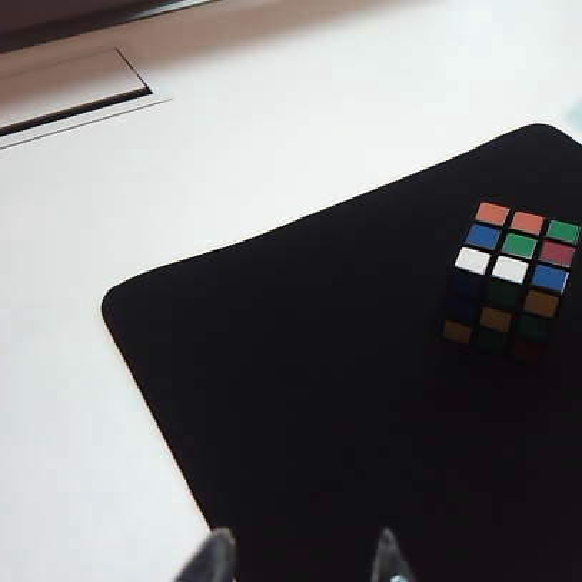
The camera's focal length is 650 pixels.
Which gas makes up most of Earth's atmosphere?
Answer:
Nitrogen makes up most of Earth's atmosphere.
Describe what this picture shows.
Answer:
A scrambled puzzle cube with colorful squares sits on a black mat on a white surface, with the tips of two gripper fingers visible at the bottom edge.
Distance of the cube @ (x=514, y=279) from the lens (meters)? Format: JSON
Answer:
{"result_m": 0.329}
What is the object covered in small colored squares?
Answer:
It is a Rubik's Cube-style puzzle.
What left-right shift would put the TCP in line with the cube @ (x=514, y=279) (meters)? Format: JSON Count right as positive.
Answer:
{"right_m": 0.082}
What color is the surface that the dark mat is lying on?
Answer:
The mat is lying on a white surface.
